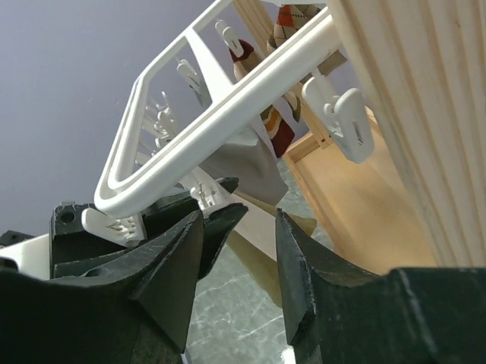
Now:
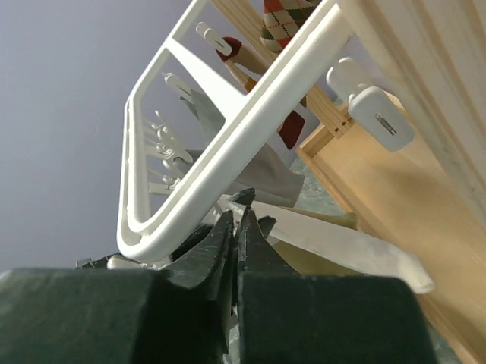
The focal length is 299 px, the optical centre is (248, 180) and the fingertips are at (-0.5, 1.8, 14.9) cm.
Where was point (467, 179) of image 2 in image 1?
[421, 199]
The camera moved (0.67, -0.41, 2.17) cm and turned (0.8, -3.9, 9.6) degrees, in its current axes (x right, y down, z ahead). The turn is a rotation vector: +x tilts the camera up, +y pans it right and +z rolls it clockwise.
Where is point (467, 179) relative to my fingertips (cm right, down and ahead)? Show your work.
Match in image 1: (421, 199)
Lens distortion: small
With the camera's turn undone = (421, 199) rotated by (-0.8, 3.9, -9.6) degrees = (450, 172)
Parallax in x = 450 − 467 = -17 px
Pixels from centre = 450 − 248 = 202 px
Depth = (focal length × move right − pixels from centre × move ahead) ÷ parallax = (299 × 0.67 − 202 × 2.17) ÷ (-17) = (200.33 − 438.34) ÷ (-17) = -238.01 ÷ (-17) = 14.0 cm
Right of the camera ≈ 10.4 cm
Down from the camera ≈ -0.1 cm
Offset = (right, down, depth) − fingertips = (10.4, -0.1, 14.0) − (-0.5, 1.8, 14.9) = (10.9, -1.9, -0.9) cm
Between the fingers? no
